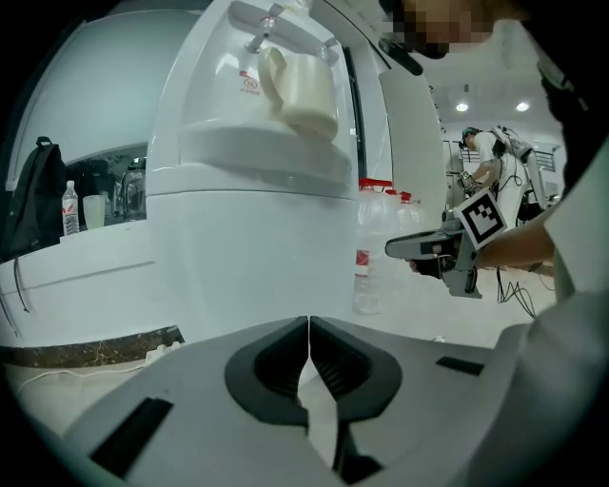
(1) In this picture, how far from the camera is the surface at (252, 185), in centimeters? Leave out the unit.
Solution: 12.6
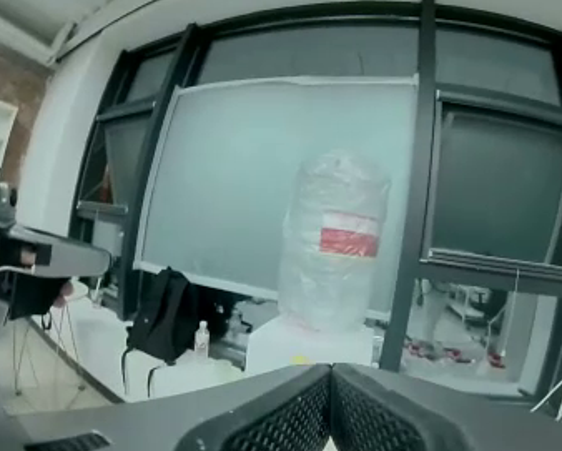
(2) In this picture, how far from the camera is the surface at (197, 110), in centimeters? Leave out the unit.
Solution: 168.0
